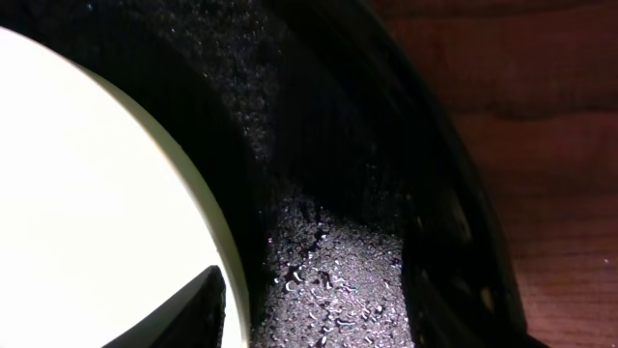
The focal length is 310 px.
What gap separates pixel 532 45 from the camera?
0.252ft

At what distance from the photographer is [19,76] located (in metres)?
0.112

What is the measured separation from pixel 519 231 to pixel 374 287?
4.6cm

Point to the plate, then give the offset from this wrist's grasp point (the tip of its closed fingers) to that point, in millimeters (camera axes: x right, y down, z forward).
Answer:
(87, 193), offset (-83, -27, 23)

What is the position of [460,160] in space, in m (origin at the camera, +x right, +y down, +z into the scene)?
(0.043, -0.003, 0.087)

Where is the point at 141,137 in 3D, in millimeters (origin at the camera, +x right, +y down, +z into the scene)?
(-56, -12, 106)

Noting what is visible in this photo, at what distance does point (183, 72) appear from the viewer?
0.099m

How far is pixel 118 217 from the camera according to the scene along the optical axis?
0.384ft

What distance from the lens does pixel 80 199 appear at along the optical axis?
120 mm

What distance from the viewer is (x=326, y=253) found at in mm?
104

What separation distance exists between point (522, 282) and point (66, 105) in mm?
161

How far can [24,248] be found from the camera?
13.3 cm

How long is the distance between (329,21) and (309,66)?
0.013m

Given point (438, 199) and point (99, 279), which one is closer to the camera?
point (438, 199)

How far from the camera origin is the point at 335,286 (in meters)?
0.106

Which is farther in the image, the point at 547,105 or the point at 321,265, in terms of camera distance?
the point at 321,265

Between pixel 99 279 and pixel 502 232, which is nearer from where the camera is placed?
pixel 502 232

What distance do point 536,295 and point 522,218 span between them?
2.5cm
